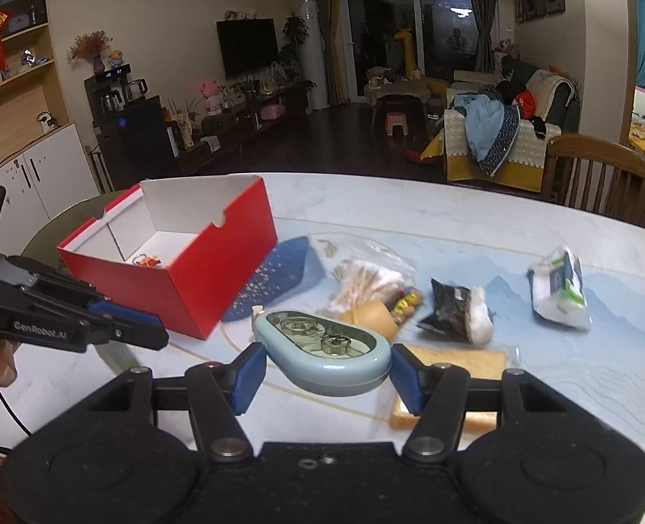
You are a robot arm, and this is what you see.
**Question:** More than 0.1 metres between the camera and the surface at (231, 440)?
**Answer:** No.

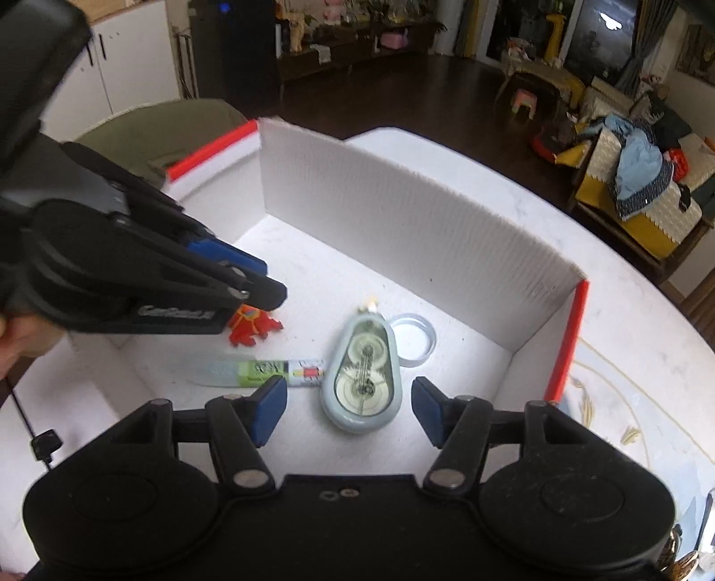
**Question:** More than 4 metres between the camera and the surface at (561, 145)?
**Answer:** No.

